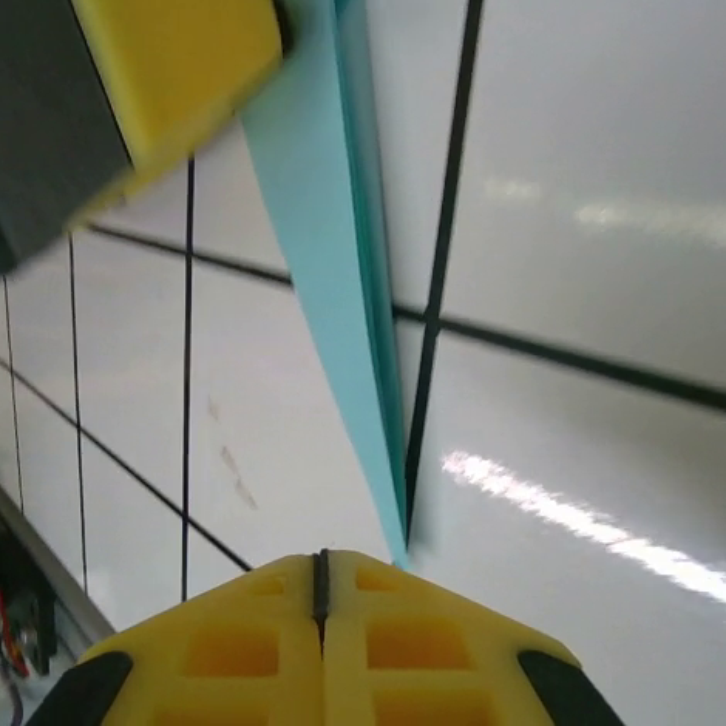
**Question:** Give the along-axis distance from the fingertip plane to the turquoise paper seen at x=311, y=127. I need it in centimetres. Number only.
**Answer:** 9.4

